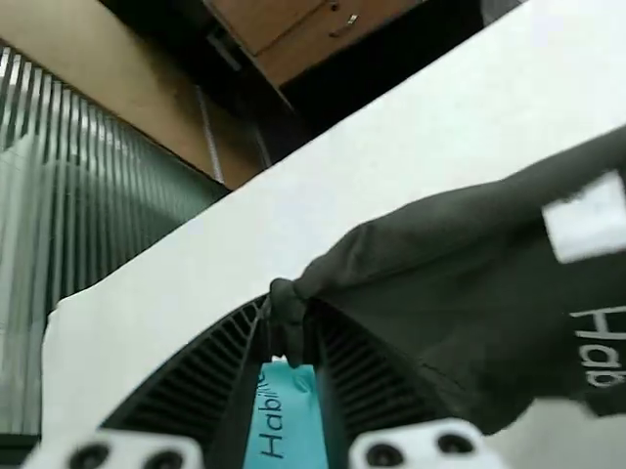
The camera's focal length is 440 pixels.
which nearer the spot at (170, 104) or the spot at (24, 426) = The spot at (24, 426).
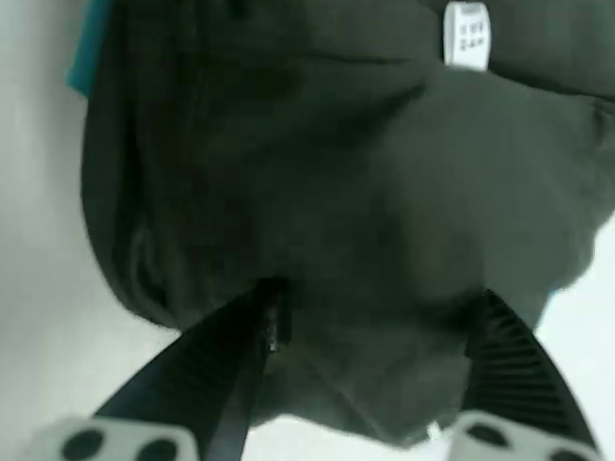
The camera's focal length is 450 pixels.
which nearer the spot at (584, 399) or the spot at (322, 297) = The spot at (322, 297).
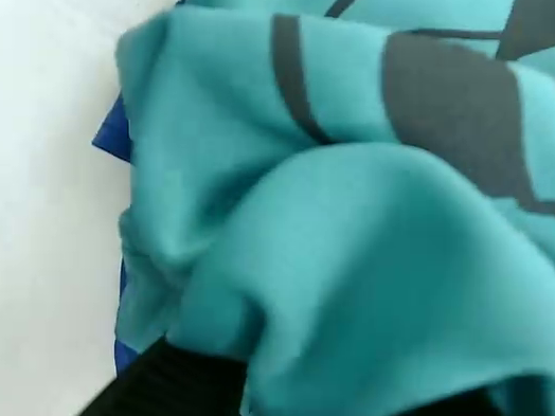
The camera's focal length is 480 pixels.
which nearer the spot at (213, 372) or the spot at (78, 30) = The spot at (213, 372).
